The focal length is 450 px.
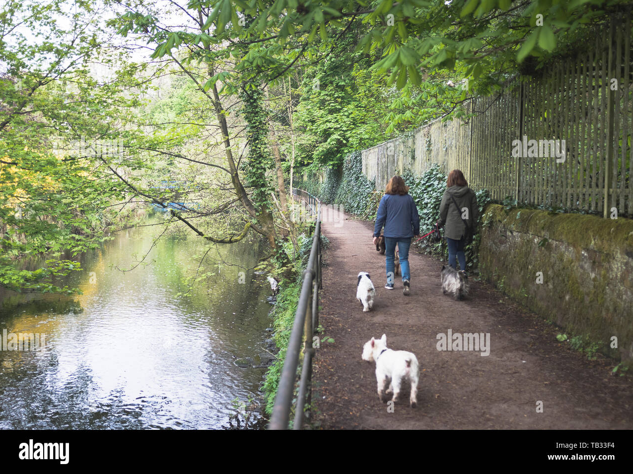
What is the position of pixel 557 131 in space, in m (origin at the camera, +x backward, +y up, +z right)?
(-6.21, 1.46, 3.31)

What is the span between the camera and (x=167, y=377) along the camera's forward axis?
1179 cm

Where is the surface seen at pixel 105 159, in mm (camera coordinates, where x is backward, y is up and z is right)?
(-12315, 2118, -5754)

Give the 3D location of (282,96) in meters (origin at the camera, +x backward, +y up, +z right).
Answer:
(-15.48, 4.81, -1.16)

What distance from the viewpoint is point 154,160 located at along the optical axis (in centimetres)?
1351

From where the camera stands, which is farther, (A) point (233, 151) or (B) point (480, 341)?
(A) point (233, 151)

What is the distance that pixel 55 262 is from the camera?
12081 millimetres

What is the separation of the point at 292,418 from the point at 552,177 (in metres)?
4.82

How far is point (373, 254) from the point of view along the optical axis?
11.7 m

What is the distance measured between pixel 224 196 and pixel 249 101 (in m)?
4.75

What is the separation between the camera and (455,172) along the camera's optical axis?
7.71 meters

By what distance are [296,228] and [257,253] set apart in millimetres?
10163

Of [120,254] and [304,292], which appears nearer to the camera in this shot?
[304,292]

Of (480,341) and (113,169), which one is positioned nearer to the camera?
(480,341)

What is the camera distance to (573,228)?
5.33 metres

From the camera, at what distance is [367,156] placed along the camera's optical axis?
22593mm

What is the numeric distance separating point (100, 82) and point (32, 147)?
2.56 meters

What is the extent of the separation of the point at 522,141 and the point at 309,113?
948 inches

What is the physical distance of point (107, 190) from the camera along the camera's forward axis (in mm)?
12464

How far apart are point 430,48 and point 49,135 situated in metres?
11.4

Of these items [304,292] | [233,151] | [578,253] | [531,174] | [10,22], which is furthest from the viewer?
[233,151]

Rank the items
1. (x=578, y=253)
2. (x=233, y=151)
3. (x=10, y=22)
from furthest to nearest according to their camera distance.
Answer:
(x=233, y=151), (x=10, y=22), (x=578, y=253)

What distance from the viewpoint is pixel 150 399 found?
10580mm
